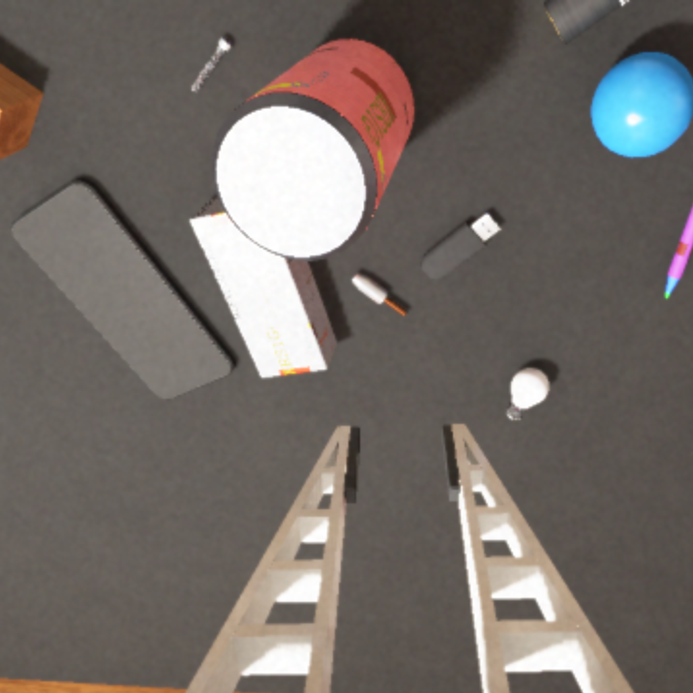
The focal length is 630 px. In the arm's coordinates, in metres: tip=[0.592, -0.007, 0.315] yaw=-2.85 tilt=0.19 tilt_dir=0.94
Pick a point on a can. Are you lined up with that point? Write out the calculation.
Can: at (314, 151)
Where the gripper would land: (459, 154)
Offset right in the picture ≈ -0.047 m
Offset up in the picture ≈ 0.039 m
Picture right, in the arm's axes = (cos(yaw), sin(yaw)) = (cos(-2.85), sin(-2.85)) = (-0.958, -0.287)
Picture up, in the arm's axes = (-sin(yaw), cos(yaw)) = (0.287, -0.958)
Move = offset right × picture right + offset up × picture up = -0.047 × (-0.958, -0.287) + 0.039 × (0.287, -0.958) = (0.056, -0.024) m
Goal = tip + move = (0.592, -0.007) + (0.056, -0.024) = (0.648, -0.031) m
Distance to move = √(0.056² + (-0.024)²) = 0.061 m
Lined up (within 0.02 m)? 0.061 ≥ 0.02, so no
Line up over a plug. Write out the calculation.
Plug: at (376, 291)
Where the gripper would land: (459, 154)
Offset right in the picture ≈ -0.048 m
Offset up in the picture ≈ -0.082 m
Picture right, in the arm's axes = (cos(yaw), sin(yaw)) = (cos(-2.85), sin(-2.85)) = (-0.958, -0.287)
Picture up, in the arm's axes = (-sin(yaw), cos(yaw)) = (0.287, -0.958)
Move = offset right × picture right + offset up × picture up = -0.048 × (-0.958, -0.287) + (-0.082) × (0.287, -0.958) = (0.022, 0.092) m
Goal = tip + move = (0.592, -0.007) + (0.022, 0.092) = (0.614, 0.085) m
Distance to move = √(0.022² + 0.092²) = 0.095 m
Lined up before the move (within 0.02 m)? 0.095 ≥ 0.02, so no
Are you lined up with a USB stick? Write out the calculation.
USB stick: at (459, 246)
Where the gripper would land: (459, 154)
Offset right in the picture ≈ 0.003 m
Offset up in the picture ≈ -0.050 m
Picture right, in the arm's axes = (cos(yaw), sin(yaw)) = (cos(-2.85), sin(-2.85)) = (-0.958, -0.287)
Picture up, in the arm's axes = (-sin(yaw), cos(yaw)) = (0.287, -0.958)
Move = offset right × picture right + offset up × picture up = 0.003 × (-0.958, -0.287) + (-0.050) × (0.287, -0.958) = (-0.017, 0.047) m
Goal = tip + move = (0.592, -0.007) + (-0.017, 0.047) = (0.575, 0.040) m
Distance to move = √((-0.017)² + 0.047²) = 0.050 m
Lined up (within 0.02 m)? 0.050 ≥ 0.02, so no
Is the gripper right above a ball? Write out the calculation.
Ball: at (643, 105)
Where the gripper would land: (459, 154)
Offset right in the picture ≈ 0.082 m
Offset up in the picture ≈ 0.037 m
Picture right, in the arm's axes = (cos(yaw), sin(yaw)) = (cos(-2.85), sin(-2.85)) = (-0.958, -0.287)
Picture up, in the arm's axes = (-sin(yaw), cos(yaw)) = (0.287, -0.958)
Move = offset right × picture right + offset up × picture up = 0.082 × (-0.958, -0.287) + 0.037 × (0.287, -0.958) = (-0.068, -0.059) m
Goal = tip + move = (0.592, -0.007) + (-0.068, -0.059) = (0.524, -0.066) m
Distance to move = √((-0.068)² + (-0.059)²) = 0.090 m
Lined up (within 0.02 m)? 0.090 ≥ 0.02, so no
